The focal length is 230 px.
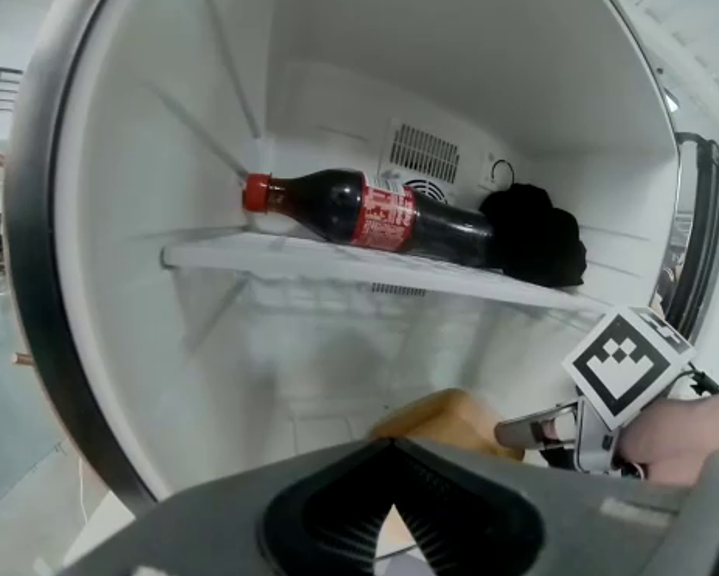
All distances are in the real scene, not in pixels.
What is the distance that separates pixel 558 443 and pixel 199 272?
0.27 m

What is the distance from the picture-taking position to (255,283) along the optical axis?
0.24m

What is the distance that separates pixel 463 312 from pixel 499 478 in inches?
11.99

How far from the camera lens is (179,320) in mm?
80

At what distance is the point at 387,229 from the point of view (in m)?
0.18

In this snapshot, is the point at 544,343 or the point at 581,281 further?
the point at 544,343

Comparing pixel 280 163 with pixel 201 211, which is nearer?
pixel 201 211

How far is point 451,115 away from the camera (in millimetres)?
240

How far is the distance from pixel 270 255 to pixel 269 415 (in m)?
0.25

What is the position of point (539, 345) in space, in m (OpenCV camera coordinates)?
(0.241, 0.072, 0.254)

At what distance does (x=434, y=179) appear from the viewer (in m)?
0.26

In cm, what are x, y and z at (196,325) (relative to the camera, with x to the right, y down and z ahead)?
(-7.5, 1.5, 9.7)

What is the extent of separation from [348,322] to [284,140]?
20.6cm

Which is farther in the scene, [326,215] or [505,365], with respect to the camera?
[505,365]

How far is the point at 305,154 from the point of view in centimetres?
21.8

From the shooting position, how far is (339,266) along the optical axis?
0.278ft

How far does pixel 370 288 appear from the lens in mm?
279

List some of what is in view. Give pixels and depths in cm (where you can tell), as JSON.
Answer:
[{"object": "shelf", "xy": [277, 256], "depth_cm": 7.8}, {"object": "container", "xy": [440, 423]}, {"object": "cola bottle", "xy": [354, 211], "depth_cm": 17.3}]
